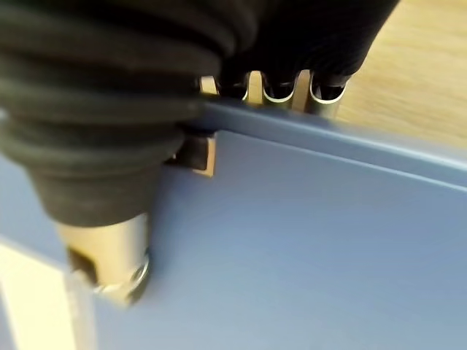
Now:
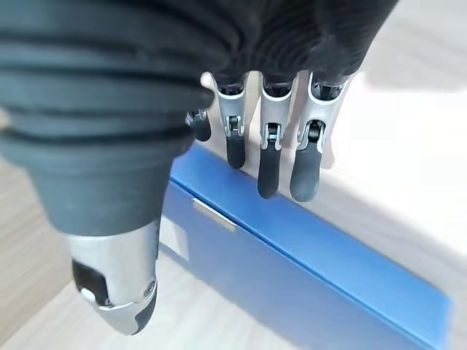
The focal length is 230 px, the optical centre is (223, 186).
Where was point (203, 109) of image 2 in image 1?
on the gripper
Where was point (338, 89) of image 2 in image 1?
on the gripper
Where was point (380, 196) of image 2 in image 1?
out of view
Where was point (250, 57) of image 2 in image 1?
on the gripper
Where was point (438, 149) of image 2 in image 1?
out of view
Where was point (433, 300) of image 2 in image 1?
out of view
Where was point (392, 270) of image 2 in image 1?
out of view
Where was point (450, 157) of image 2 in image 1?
out of view
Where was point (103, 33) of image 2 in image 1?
on the gripper
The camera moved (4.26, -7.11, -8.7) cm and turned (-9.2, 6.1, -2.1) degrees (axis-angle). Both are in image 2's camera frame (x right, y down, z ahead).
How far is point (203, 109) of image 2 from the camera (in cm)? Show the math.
Same point in image 1: it moves with the camera, so can't triangulate
Depth ≈ 6.0 cm
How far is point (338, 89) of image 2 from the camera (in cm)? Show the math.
Same point in image 1: it moves with the camera, so can't triangulate
Depth ≈ 11.4 cm
